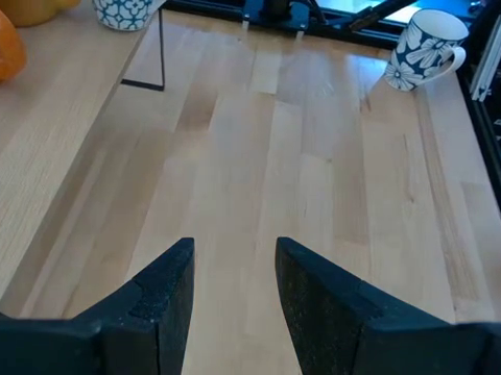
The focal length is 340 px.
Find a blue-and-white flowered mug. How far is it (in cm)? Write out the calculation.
Position in the image: (434, 34)
Opposite edges: (399, 38), (457, 68)
Size in pixels = √((457 - 399)² + (68 - 38)²) = 65 px
Actual size ≈ 9.8 cm
Distance = focal length · actual size / size in pixels = 340 · 9.8 / 65 = 51.3 cm
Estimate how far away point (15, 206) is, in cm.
25.9
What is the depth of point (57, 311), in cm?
35.8
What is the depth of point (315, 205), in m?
0.450
